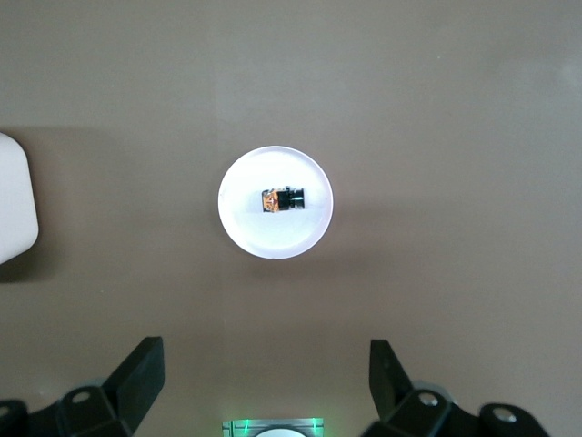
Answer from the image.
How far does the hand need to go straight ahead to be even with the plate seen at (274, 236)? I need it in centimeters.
About 43.4 centimeters.
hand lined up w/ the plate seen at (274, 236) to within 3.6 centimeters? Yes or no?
Yes.
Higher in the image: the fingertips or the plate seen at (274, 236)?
The plate seen at (274, 236).
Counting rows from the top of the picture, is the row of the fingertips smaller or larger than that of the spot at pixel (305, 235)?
Larger.
